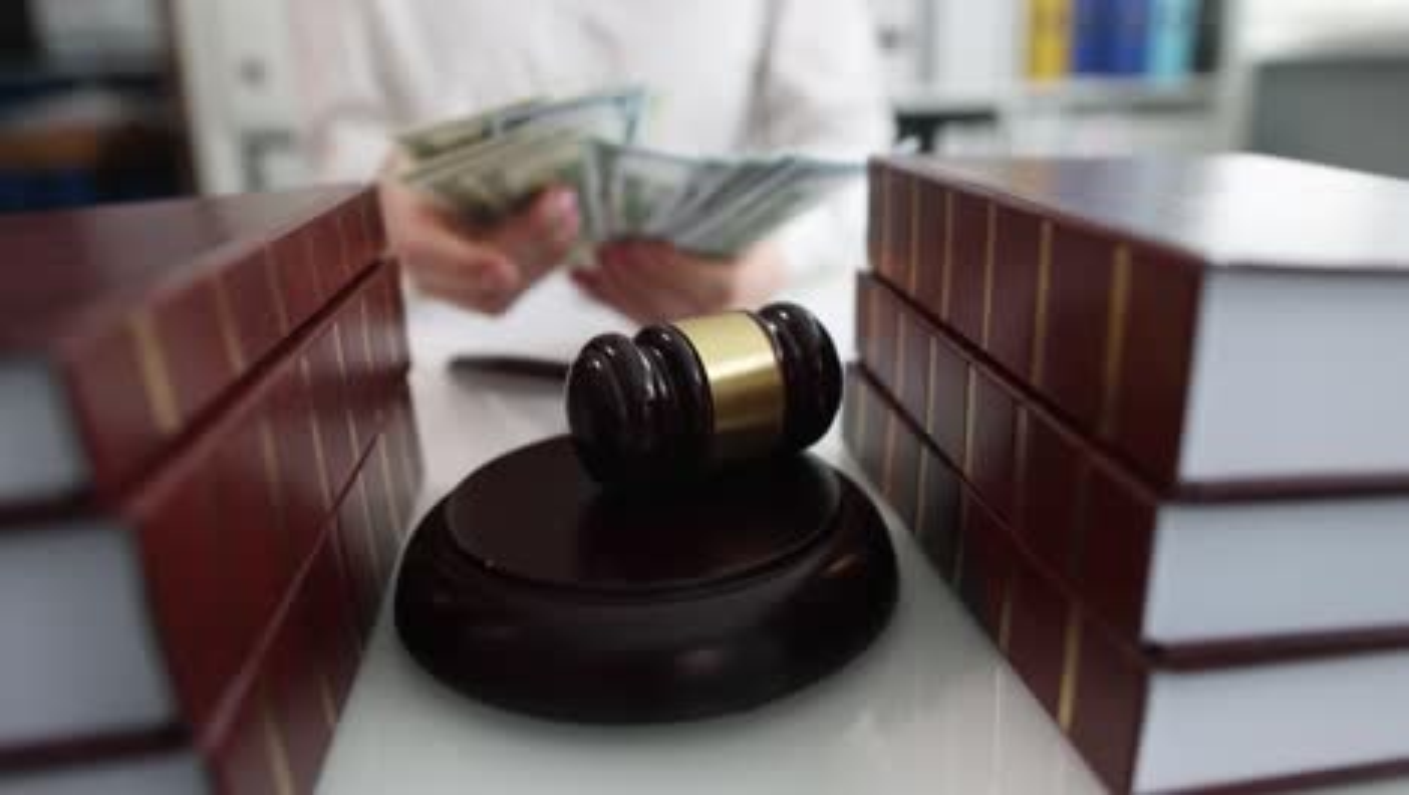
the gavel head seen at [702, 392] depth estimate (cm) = 35
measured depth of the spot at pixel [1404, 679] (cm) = 30
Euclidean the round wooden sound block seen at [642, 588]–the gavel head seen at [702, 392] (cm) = 5
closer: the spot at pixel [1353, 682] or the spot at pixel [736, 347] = spot at pixel [1353, 682]
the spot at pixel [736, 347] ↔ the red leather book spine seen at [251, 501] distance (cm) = 12
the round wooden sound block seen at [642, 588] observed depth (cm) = 32
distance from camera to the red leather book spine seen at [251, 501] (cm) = 29
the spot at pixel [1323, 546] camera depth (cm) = 29
